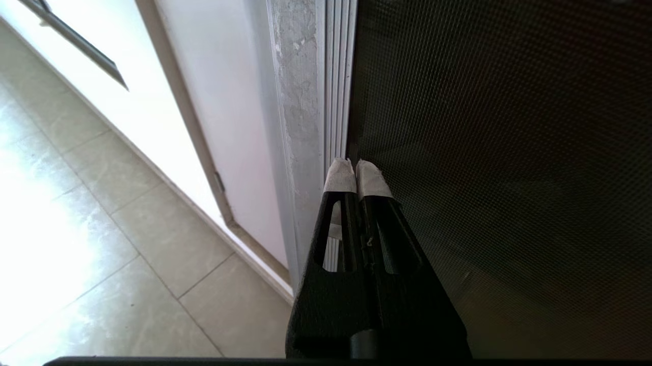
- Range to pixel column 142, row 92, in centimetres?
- That's 101.4 cm.
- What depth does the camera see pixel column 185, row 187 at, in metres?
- Around 1.456 m.
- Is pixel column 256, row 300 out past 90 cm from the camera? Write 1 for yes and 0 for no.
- 1
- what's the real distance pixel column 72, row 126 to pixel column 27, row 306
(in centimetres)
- It's about 113.4 cm.
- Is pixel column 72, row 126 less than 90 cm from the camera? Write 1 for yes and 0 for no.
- 0
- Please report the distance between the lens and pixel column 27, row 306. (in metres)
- 1.312 m from the camera.
